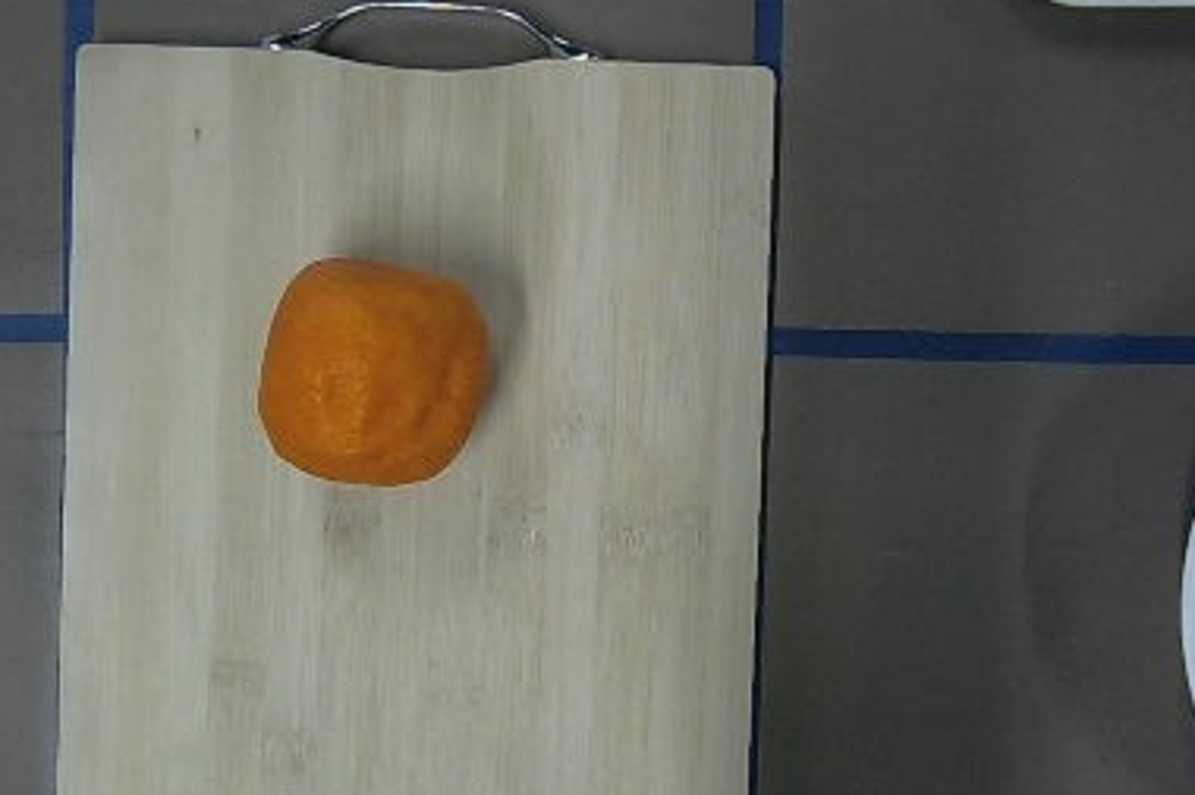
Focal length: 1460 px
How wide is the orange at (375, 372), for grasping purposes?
Maybe 7.2 centimetres.
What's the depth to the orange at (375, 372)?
44.2 centimetres from the camera.
